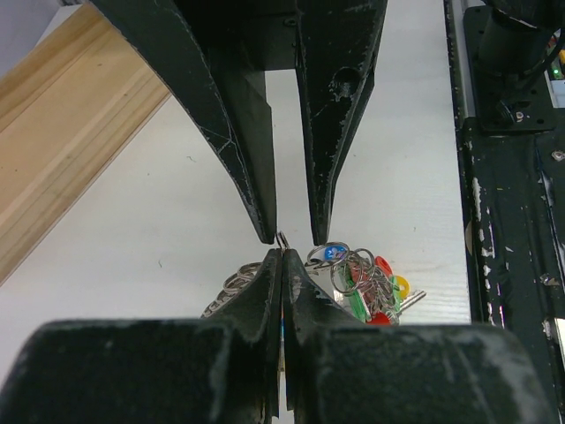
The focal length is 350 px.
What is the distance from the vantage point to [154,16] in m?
0.08

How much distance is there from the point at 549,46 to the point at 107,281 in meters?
0.56

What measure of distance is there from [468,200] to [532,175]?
0.208 feet

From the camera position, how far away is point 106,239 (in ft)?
1.31

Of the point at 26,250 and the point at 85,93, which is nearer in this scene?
the point at 26,250

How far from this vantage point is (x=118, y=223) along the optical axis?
0.41 m

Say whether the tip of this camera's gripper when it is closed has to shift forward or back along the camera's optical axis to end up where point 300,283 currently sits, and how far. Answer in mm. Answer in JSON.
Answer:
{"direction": "back", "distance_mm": 48}

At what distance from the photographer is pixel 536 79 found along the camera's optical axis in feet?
1.19

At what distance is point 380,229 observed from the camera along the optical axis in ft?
1.11

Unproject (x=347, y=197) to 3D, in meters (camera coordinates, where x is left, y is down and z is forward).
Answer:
(-0.062, -0.015, 0.361)

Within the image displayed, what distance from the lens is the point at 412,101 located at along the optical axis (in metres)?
0.40

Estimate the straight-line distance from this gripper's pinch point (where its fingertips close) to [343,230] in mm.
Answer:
205

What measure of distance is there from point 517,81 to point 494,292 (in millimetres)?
234

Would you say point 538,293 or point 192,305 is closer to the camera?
point 538,293

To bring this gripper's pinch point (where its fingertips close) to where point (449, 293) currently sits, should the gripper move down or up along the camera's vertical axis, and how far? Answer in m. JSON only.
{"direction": "down", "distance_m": 0.053}

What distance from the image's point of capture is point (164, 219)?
15.55 inches

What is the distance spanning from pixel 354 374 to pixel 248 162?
0.10 meters

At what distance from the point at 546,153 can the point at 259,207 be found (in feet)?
1.09

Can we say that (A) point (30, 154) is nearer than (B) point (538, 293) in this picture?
No

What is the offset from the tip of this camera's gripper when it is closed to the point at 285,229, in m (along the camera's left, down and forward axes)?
(0.000, -0.001, 0.209)

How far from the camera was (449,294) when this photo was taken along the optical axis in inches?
11.82

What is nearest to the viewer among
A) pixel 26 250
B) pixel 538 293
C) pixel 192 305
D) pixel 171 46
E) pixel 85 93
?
pixel 171 46

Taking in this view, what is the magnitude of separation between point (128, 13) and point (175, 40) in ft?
0.04

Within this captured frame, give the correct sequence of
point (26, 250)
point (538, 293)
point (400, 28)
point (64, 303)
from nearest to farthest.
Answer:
point (538, 293)
point (64, 303)
point (26, 250)
point (400, 28)

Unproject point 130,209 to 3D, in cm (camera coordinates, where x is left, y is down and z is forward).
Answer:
(18.9, -0.2, 41.1)

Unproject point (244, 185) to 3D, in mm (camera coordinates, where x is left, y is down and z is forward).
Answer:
(16, -10, 130)

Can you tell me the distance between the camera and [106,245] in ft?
1.30
